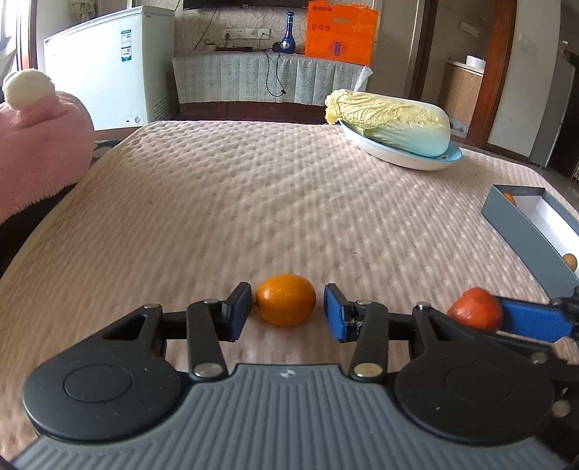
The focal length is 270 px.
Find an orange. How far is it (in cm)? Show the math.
Position in the image: (286, 297)
Opposite edges: (257, 303), (315, 296)
Span in pixels = √((315 − 257)² + (303 − 296)²) = 58 px
Actual span ≈ 3.2 cm
Distance from the camera = focal length × actual span / span in pixels = 270 × 3.2 / 58 = 14.9 cm
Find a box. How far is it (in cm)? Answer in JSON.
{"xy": [340, 31], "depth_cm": 123.7}
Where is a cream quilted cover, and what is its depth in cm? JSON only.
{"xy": [187, 211], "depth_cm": 22.7}
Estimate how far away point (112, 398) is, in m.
0.042
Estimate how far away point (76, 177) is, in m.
0.218
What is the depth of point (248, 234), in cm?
21.4
